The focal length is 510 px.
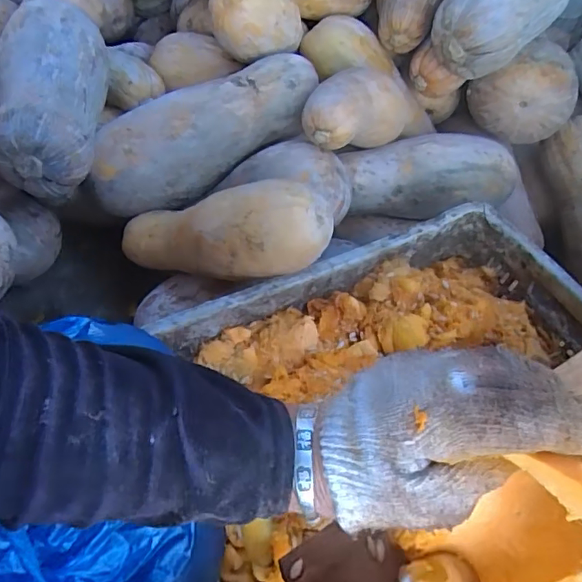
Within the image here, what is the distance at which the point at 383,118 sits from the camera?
0.786 metres

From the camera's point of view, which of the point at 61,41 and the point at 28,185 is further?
the point at 61,41

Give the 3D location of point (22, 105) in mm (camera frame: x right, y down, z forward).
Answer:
(-352, -243, 627)

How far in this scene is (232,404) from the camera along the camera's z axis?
29.4cm

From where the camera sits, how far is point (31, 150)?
2.019ft

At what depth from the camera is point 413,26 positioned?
90.2cm

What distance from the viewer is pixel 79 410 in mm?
273

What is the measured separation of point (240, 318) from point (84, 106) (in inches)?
15.28

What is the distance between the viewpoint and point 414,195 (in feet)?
2.844

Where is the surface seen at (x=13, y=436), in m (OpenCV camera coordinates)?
(-0.143, 0.074, 0.263)

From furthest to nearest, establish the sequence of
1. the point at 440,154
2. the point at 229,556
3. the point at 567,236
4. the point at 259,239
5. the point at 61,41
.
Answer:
the point at 567,236
the point at 440,154
the point at 61,41
the point at 259,239
the point at 229,556

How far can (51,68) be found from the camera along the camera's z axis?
698mm

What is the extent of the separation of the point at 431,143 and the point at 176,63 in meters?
0.502

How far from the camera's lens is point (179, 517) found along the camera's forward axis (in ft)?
0.953

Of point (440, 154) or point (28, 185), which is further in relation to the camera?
point (440, 154)

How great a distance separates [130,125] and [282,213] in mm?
349

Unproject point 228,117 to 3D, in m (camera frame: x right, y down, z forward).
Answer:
(-0.097, -0.273, 0.770)

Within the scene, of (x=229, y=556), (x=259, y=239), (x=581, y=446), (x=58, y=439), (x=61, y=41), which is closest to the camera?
(x=581, y=446)

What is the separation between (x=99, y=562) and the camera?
32.3cm

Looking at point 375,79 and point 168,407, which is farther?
point 375,79

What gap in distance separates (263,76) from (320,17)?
1.040 ft

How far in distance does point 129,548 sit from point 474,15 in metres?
0.835

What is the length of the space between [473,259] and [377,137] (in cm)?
25.8
